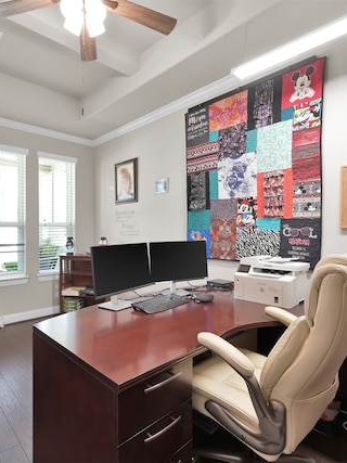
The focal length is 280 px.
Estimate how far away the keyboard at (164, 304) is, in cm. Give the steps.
Edges: (134, 310), (187, 295)
Actual size: about 37.8 cm
Apparent size = sqrt((187 - 134)^2 + (310 - 295)^2) = 55 px
Depth = focal length * actual size / apparent size = 280 * 37.8 / 55 = 192.4 cm
